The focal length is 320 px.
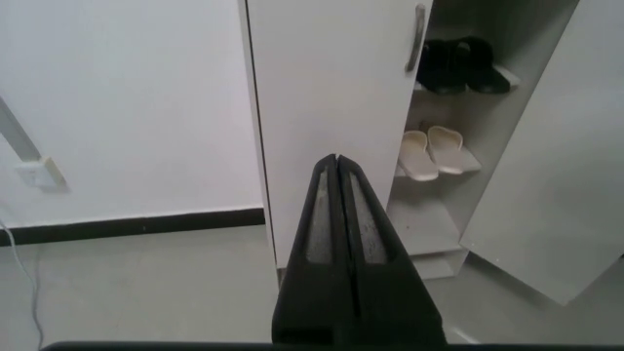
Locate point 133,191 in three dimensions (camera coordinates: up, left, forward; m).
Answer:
(-0.034, 0.550, 0.986)

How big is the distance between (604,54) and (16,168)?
134.2 cm

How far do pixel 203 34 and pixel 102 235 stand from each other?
2.499 feet

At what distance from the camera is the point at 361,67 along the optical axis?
506mm

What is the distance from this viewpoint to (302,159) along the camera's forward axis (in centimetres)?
60.2

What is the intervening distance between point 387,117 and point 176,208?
77.5 cm

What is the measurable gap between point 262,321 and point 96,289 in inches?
20.53

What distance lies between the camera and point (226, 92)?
823 mm

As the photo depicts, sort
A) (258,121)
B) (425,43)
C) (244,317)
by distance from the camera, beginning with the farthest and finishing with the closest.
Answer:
(244,317) > (425,43) > (258,121)

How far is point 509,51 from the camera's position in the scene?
26.76 inches

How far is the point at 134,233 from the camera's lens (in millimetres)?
1074

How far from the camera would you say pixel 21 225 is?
101.7 centimetres

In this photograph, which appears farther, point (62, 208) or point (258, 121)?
point (62, 208)

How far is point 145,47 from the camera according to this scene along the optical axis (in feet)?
2.409

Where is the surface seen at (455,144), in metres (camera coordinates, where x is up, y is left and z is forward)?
(0.094, -0.382, 0.838)

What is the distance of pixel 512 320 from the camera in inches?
35.88

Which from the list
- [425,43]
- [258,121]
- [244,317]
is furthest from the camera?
[244,317]

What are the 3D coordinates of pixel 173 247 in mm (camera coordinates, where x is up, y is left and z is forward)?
(-220, 455, 1053)

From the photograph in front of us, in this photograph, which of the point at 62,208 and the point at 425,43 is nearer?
the point at 425,43

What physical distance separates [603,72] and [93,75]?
1.040m

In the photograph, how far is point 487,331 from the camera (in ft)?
2.912

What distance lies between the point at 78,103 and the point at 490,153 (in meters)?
1.027

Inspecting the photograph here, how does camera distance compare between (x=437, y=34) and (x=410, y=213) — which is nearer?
(x=437, y=34)
